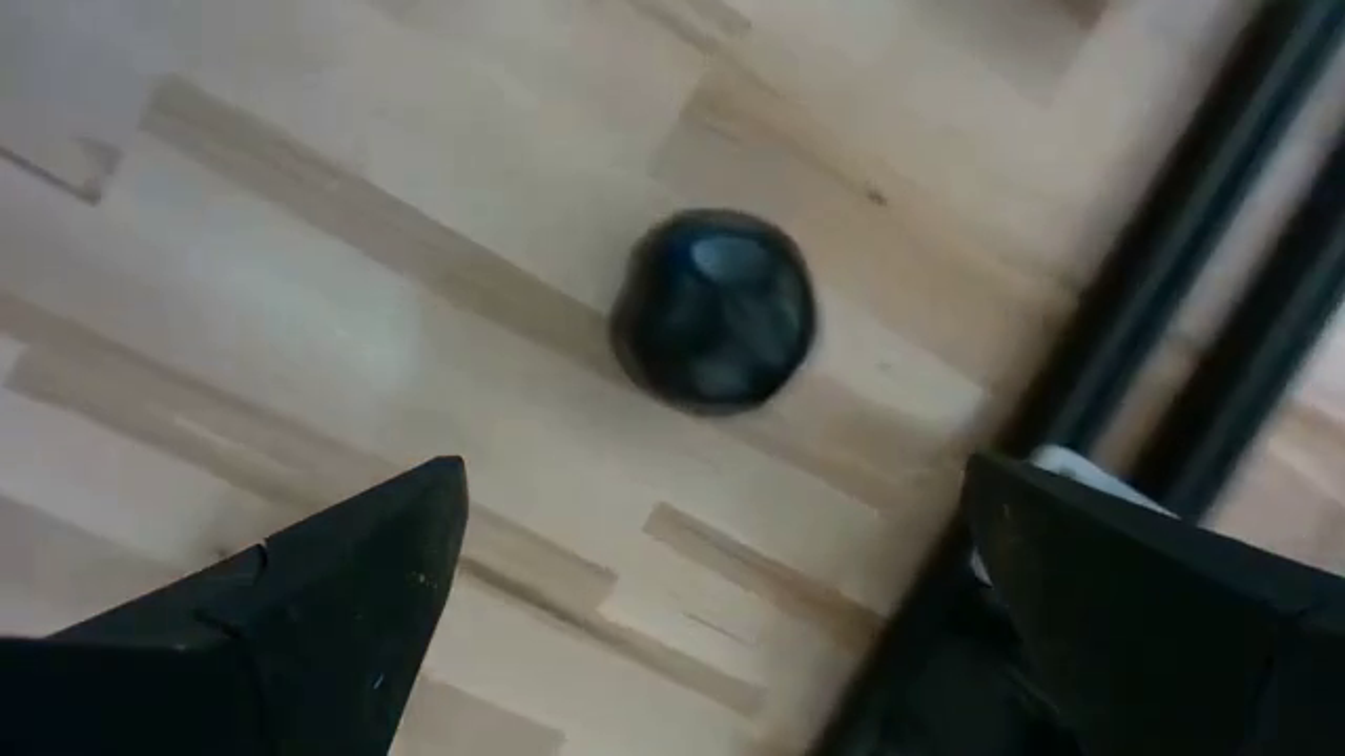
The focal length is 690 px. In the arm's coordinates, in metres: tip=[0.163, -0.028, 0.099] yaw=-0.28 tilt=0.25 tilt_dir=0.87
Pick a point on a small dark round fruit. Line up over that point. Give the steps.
Small dark round fruit: at (715, 309)
Spot straight below the gripper: (679, 406)
Offset right in the image ≈ 0.008 m
Offset up in the image ≈ 0.026 m
Image right, in the arm's axes = (cos(yaw), sin(yaw)) = (cos(-0.28), sin(-0.28)) = (0.961, -0.276)
Image up, in the arm's axes = (-sin(yaw), cos(yaw)) = (0.276, 0.961)
Move = offset right × image right + offset up × image up = 0.008 × (0.961, -0.276) + 0.026 × (0.276, 0.961) = (0.015, 0.023) m
Goal = tip + move = (0.163, -0.028) + (0.015, 0.023) = (0.178, -0.005) m
Distance to move = √(0.015² + 0.023²) = 0.027 m
Already lined up (within 0.02 m)? 0.027 ≥ 0.02, so no
